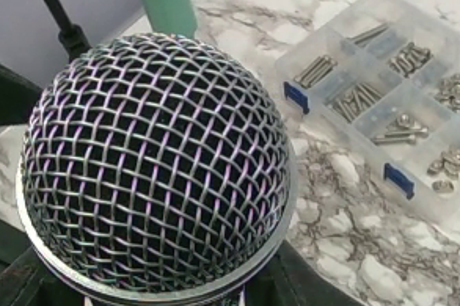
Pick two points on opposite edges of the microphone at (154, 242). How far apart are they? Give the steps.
True span ~ 4.2 cm
Edge pixels: (17, 198), (252, 274)
Span in the image = sqrt((252 - 17)**2 + (274 - 198)**2) = 247 px
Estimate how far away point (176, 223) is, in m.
0.095
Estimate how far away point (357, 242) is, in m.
0.483
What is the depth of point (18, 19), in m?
0.637
